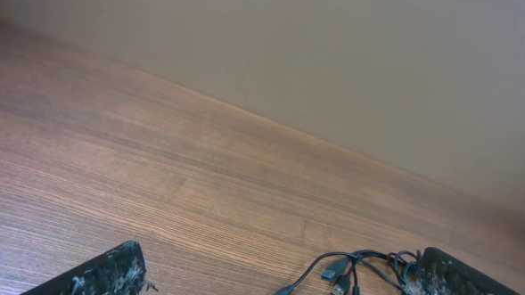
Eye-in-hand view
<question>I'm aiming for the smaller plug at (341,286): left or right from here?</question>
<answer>right</answer>
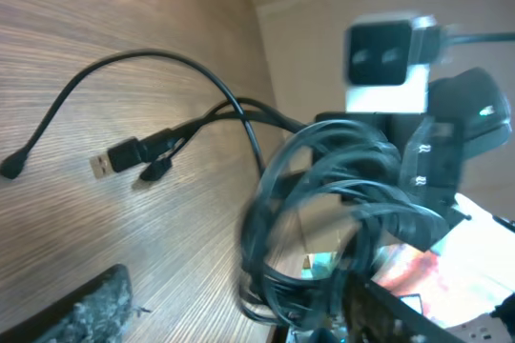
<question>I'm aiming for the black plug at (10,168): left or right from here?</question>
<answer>left</answer>
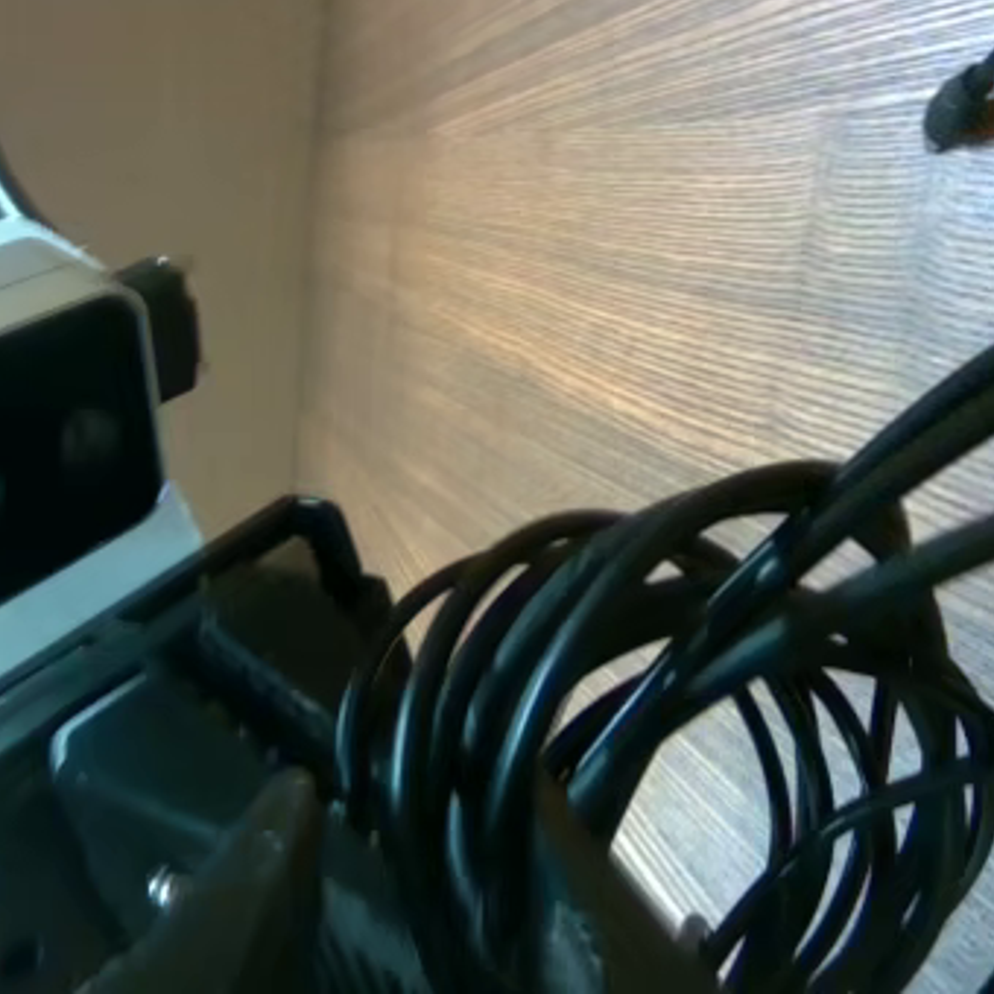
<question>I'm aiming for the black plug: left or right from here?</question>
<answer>right</answer>
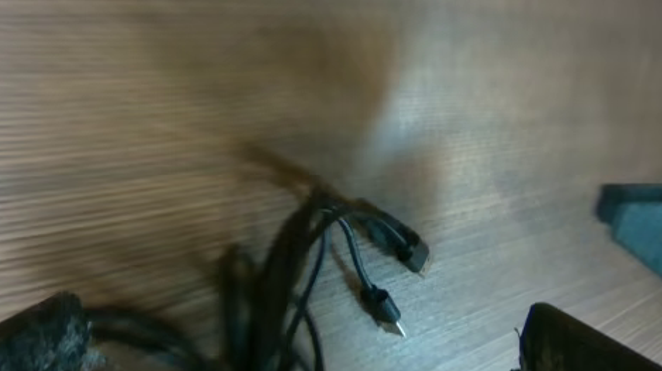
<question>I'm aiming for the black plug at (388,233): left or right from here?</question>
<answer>right</answer>
